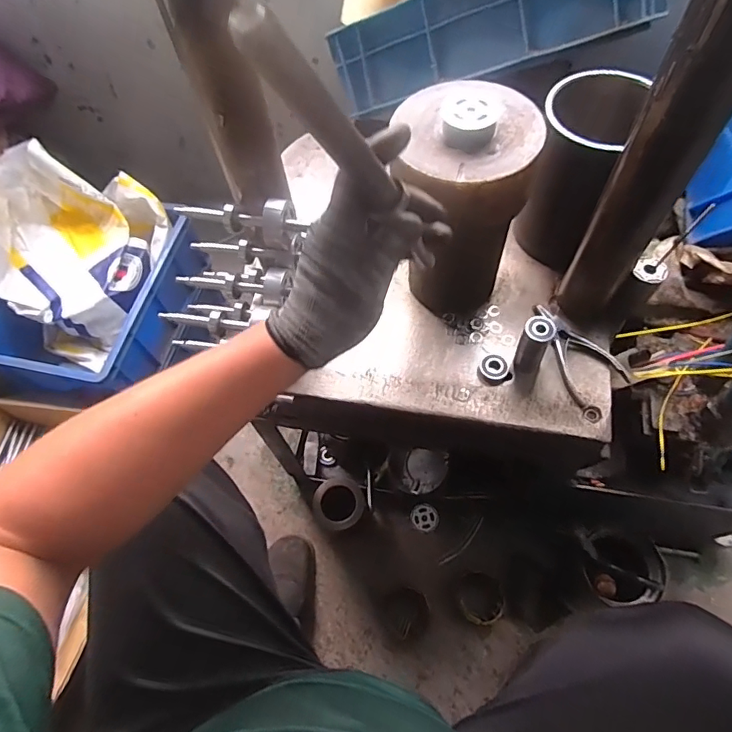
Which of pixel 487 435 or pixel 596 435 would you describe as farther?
pixel 487 435

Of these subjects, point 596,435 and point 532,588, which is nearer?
point 596,435

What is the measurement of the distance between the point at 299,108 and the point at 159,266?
756 millimetres

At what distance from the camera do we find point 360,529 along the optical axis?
0.923m

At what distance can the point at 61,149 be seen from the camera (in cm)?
124.2

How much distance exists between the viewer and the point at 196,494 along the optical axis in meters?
0.518

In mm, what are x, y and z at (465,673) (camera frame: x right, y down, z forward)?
(165, 515, 809)

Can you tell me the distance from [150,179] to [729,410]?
1.407m

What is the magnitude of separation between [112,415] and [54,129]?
1.200 meters

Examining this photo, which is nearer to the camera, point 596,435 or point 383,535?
point 596,435

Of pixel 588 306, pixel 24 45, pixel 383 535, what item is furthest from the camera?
pixel 24 45

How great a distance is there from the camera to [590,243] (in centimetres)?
53.0

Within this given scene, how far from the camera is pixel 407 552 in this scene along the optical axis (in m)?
0.896

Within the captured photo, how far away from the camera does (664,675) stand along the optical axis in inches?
16.67

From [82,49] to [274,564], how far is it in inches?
45.80

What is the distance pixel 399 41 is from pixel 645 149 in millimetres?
423

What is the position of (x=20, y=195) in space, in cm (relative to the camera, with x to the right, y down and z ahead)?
(-63.8, -31.5, 90.2)

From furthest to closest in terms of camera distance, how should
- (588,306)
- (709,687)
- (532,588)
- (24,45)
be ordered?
(24,45) → (532,588) → (588,306) → (709,687)

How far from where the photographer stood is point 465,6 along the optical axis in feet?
2.070

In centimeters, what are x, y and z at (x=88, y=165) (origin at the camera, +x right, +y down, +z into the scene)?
(-72.8, -52.6, 128.1)

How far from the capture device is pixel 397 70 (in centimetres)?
69.3

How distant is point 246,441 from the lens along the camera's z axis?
1022mm

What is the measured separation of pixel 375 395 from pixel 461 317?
0.151 m
